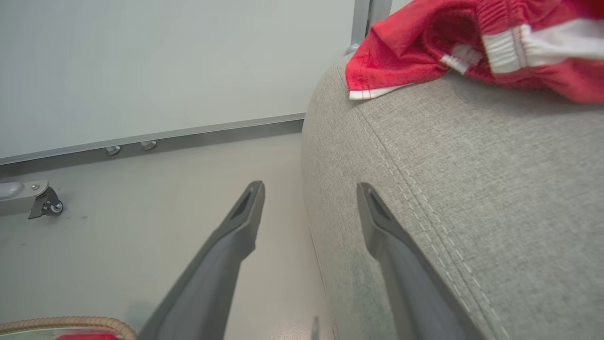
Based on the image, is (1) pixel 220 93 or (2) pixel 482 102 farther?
(1) pixel 220 93

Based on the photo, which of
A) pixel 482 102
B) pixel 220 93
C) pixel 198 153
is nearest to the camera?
pixel 482 102

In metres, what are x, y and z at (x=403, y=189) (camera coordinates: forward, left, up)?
(0.137, -0.061, -0.012)

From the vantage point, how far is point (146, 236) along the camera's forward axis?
1.542ft

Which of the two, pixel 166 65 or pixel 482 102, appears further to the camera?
pixel 166 65

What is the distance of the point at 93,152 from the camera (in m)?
0.650

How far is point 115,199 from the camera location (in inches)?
21.14

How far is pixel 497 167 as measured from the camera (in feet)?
0.383

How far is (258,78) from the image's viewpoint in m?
0.516

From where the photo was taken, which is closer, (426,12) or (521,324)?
(521,324)

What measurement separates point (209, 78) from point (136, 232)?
36.4cm

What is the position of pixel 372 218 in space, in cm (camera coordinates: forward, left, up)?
(8.5, -2.6, -1.8)

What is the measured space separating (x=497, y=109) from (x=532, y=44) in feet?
0.129

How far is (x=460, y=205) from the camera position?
0.115m

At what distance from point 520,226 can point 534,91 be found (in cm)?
9.5

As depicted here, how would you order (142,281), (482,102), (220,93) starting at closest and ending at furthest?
(482,102)
(142,281)
(220,93)

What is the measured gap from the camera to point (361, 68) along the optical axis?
189 mm

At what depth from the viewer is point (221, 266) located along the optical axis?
0.068 metres

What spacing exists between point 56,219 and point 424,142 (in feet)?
2.457

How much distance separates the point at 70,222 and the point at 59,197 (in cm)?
10.5

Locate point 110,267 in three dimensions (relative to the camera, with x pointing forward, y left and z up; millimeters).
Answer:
(429, 369, -191)

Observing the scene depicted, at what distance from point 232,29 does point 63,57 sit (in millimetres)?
326

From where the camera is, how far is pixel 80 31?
38.9cm
